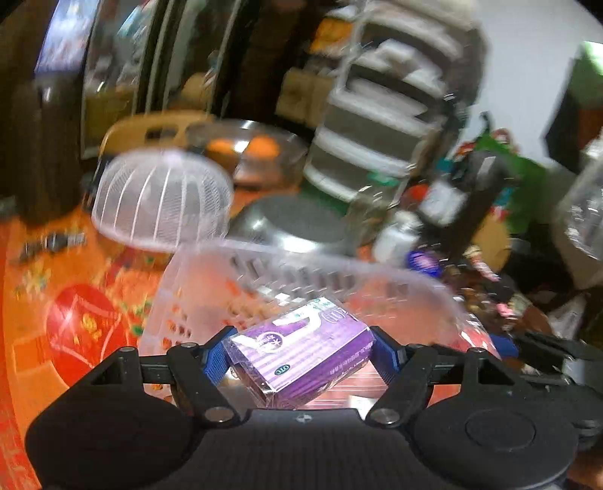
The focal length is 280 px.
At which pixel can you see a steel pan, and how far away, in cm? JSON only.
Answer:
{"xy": [294, 225], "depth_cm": 41.6}

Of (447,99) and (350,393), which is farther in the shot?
(447,99)

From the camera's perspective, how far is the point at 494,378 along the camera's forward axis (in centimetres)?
7.4

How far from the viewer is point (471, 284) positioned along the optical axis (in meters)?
0.43

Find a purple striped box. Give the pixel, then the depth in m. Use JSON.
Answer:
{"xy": [302, 358], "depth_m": 0.113}

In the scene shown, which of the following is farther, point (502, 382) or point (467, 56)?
point (467, 56)

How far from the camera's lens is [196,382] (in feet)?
0.24

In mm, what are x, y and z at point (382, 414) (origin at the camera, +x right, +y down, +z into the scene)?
(20, 36, 60)

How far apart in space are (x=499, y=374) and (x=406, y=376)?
3.5 cm

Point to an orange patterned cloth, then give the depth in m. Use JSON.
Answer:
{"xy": [75, 301], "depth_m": 0.272}

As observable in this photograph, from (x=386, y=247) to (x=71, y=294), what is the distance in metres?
0.52

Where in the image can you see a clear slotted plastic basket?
[302,274]

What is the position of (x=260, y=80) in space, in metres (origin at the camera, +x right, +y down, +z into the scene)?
(-0.184, -0.829, 1.041)

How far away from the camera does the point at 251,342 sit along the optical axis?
117mm

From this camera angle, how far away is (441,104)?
0.49 metres

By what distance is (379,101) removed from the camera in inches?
18.36

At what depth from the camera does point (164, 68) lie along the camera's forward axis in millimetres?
729

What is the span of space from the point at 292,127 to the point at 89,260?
1075 mm

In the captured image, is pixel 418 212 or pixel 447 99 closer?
pixel 418 212

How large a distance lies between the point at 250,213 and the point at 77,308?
288 millimetres

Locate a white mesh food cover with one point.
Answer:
[162, 203]

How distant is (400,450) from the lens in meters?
0.05
